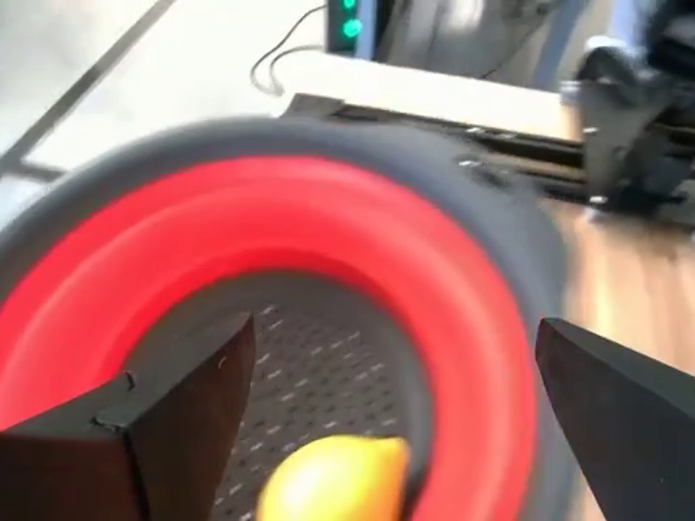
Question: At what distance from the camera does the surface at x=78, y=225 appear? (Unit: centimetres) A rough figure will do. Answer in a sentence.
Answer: In this image, the depth of the surface at x=78, y=225 is roughly 17 centimeters.

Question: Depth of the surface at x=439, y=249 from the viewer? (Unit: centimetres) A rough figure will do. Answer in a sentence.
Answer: The z-distance from the camera to the surface at x=439, y=249 is 18 centimeters.

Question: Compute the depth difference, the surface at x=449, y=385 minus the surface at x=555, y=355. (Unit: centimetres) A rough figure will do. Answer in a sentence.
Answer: Relative to the surface at x=555, y=355, the surface at x=449, y=385 is further back by 8 centimeters.

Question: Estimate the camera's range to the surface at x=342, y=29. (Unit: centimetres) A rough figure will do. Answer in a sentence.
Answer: The z-distance from the camera to the surface at x=342, y=29 is 191 centimeters.

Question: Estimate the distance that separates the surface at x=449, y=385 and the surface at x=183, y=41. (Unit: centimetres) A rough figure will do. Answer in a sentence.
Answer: The actual distance between the surface at x=449, y=385 and the surface at x=183, y=41 is close to 236 centimeters.

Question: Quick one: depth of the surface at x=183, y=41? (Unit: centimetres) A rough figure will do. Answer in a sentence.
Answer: The surface at x=183, y=41 appears at a camera distance of 214 centimeters.

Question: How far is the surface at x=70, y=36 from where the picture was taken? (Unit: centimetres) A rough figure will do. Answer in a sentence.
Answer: In this image, the depth of the surface at x=70, y=36 is roughly 215 centimeters.

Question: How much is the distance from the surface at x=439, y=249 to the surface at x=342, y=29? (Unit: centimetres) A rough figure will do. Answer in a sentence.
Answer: The estimated distance from the surface at x=342, y=29 to the surface at x=439, y=249 is 197 centimeters.

